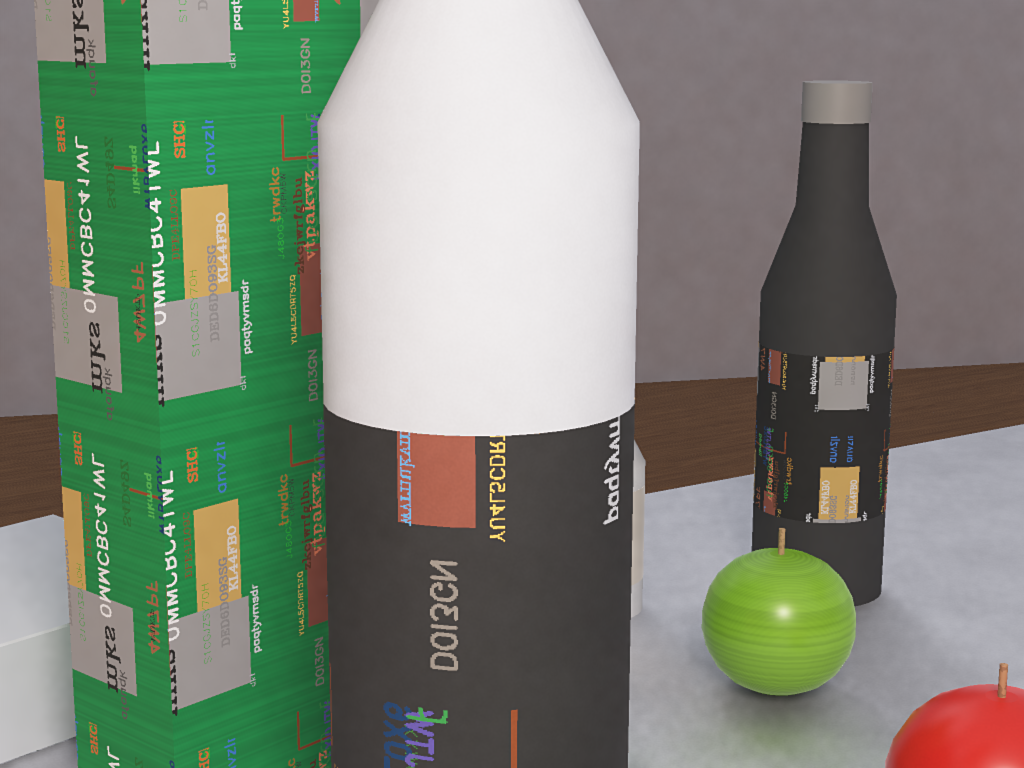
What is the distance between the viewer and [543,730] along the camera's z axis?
1.517ft

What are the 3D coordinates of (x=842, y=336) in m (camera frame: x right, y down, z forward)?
(0.143, -0.021, 0.736)

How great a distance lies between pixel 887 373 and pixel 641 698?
7.60 inches

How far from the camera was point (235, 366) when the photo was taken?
1.753 ft

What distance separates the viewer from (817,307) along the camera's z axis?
73.5 cm

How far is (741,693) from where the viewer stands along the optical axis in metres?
0.669

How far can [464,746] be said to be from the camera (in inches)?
18.08

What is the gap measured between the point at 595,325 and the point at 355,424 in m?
0.069

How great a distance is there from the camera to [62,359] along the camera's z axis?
54.4 cm

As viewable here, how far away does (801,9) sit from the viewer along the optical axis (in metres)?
4.141

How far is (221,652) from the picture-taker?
547 mm

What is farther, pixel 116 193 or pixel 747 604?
pixel 747 604

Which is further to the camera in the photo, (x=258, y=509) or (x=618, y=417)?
(x=258, y=509)

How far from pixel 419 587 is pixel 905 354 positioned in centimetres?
409.3

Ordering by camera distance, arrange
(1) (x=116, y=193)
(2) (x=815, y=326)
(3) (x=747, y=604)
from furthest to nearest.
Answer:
(2) (x=815, y=326) > (3) (x=747, y=604) > (1) (x=116, y=193)

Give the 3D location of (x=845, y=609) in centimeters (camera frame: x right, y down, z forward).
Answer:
(12.7, 8.6, 65.1)

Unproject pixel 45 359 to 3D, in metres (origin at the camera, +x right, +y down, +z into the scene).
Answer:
(-1.060, -0.056, 3.876)

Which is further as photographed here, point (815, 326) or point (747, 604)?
point (815, 326)

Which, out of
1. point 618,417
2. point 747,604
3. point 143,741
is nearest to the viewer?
point 618,417

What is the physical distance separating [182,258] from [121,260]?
0.019 metres

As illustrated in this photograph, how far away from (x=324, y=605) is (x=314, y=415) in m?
0.067

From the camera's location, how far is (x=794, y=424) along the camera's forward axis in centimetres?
75.0

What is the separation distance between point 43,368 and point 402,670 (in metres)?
3.575
